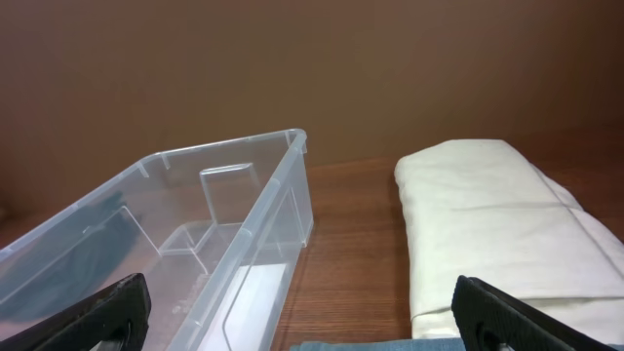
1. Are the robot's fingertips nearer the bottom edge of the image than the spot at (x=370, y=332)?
No.
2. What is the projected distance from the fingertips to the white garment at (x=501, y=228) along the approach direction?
About 18.7 cm.
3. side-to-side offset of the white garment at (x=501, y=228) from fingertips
My estimate is 18.7 cm to the right.
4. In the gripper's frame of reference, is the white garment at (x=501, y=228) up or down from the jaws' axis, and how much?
The gripper should go 10.4 cm down.
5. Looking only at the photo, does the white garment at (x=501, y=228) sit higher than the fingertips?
Yes.
